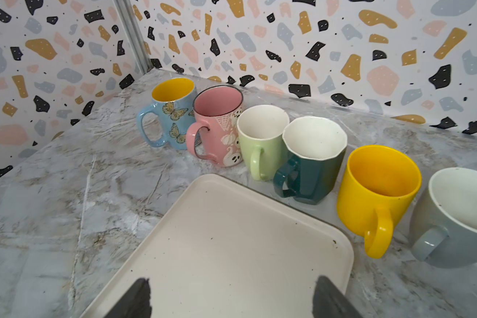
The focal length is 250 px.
### Is it true or false that the pink mug located at column 219, row 101 lies on the side of the dark teal mug located at column 314, row 137 opposite the left?
false

### To put a marker next to the yellow mug located at column 381, row 181 on the side nearest the grey mug located at column 469, row 214, should it go on the right or left of the yellow mug located at column 381, row 181 in the photo?
right

### To carry something from the pale green mug located at column 263, row 120 over to the grey mug located at column 469, row 214, which direction in the camera image does the arm travel, right or left?
right

### To make the pink mug located at column 219, row 101 as far from the camera as the grey mug located at column 469, row 214, which way would the pink mug located at column 219, row 101 need to move, toward the camera or away from the camera?
toward the camera

### If you numbered the dark teal mug located at column 314, row 137 and the pink mug located at column 219, row 101 from right to left, which would get number 1: the pink mug located at column 219, row 101 or the dark teal mug located at column 314, row 137?
the dark teal mug

### Could the gripper sweep through the whole left half of the photo and hit the yellow mug located at column 381, row 181?
no

